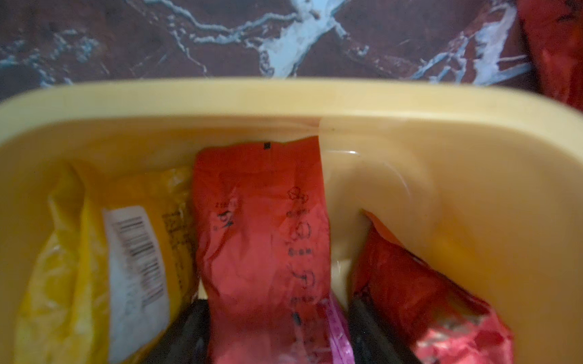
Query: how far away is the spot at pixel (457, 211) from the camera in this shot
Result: 3.8 in.
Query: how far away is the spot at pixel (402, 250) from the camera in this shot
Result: 3.6 in.
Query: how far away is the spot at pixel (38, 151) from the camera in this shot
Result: 1.8 in.
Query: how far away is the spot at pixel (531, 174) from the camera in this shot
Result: 2.2 in.
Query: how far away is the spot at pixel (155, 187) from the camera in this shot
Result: 3.3 in.
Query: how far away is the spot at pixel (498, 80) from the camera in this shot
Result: 4.1 in.
